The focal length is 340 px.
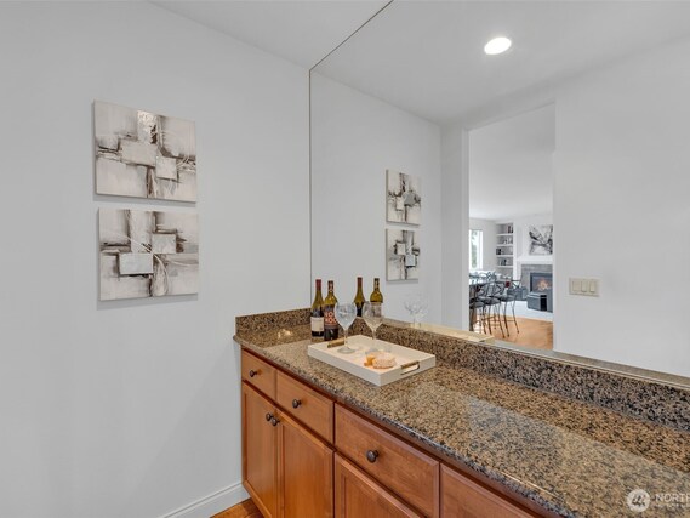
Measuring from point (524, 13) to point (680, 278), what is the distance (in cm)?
91

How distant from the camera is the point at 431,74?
1.43 meters

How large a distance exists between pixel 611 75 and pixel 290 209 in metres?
1.59

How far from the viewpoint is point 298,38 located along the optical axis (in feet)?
6.03

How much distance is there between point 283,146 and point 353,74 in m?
0.57

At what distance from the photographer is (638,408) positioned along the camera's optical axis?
0.87 m

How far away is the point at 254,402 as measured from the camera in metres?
1.70

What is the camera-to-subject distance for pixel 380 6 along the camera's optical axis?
1.61m

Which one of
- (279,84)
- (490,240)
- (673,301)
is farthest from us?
(279,84)

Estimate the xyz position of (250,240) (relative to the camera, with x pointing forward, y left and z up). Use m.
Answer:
(1.88, 0.53, 0.10)

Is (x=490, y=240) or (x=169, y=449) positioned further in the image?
(x=169, y=449)

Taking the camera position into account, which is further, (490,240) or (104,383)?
(104,383)

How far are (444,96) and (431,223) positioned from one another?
1.69 feet

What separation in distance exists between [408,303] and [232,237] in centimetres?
99

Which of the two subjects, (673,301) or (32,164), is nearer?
(673,301)

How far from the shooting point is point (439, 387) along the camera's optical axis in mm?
1101

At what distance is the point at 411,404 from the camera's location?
0.97 metres

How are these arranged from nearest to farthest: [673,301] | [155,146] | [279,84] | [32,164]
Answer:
[673,301], [32,164], [155,146], [279,84]

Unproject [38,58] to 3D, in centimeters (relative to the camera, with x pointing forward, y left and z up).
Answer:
(133, 120, 78)

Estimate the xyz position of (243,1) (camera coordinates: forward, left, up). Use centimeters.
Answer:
(158, 47, 120)

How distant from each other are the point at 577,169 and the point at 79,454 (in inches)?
82.2

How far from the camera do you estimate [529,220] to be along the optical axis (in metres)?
0.96

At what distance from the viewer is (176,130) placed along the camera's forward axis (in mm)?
1625
